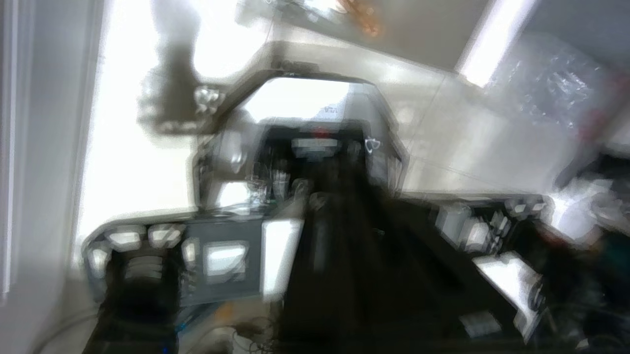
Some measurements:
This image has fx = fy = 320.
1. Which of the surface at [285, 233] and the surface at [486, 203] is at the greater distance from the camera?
the surface at [486, 203]
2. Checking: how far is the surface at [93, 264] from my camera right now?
roughly 42.5 cm
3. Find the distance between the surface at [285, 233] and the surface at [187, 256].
roughly 13.9 cm
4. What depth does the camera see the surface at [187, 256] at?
roughly 44.5 cm
